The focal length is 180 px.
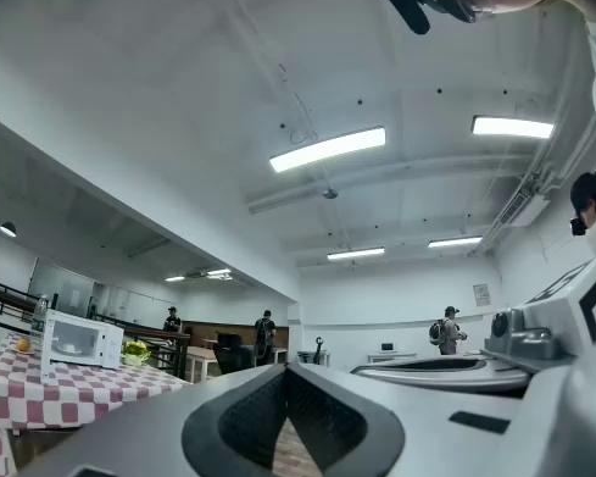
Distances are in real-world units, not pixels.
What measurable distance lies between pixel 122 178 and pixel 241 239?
82.83 inches

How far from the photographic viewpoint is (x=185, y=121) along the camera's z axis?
2.281 metres

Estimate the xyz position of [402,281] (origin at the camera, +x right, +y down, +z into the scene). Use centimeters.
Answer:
(275.0, 103.1, 443.1)

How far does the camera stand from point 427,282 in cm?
418.9

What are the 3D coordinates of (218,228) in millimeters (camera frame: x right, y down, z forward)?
(-1232, -178, 2749)

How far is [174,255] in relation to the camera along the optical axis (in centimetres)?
521.3

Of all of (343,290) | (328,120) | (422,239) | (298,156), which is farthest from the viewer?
(343,290)

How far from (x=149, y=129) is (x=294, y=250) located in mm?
3833

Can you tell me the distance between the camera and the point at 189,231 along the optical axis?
220.3 cm

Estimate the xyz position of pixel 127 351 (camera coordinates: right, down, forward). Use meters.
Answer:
(-1.187, 0.747, 0.812)

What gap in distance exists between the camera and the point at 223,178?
303.8 centimetres

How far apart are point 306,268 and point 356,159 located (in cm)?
359.4

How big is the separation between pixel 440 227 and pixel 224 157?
14.839 ft

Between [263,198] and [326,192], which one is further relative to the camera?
[263,198]

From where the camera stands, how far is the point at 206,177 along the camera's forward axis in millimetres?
2685

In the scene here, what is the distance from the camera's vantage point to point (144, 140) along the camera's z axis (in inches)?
68.39

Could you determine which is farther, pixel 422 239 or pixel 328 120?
pixel 422 239

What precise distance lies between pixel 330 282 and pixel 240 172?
369.2 cm

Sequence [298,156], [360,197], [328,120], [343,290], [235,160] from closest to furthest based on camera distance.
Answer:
1. [298,156]
2. [328,120]
3. [235,160]
4. [360,197]
5. [343,290]

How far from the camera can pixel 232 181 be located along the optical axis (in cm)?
325.3

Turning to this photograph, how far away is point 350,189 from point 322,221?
0.987 m

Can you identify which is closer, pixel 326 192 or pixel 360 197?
pixel 326 192

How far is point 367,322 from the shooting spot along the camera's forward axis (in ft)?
14.102
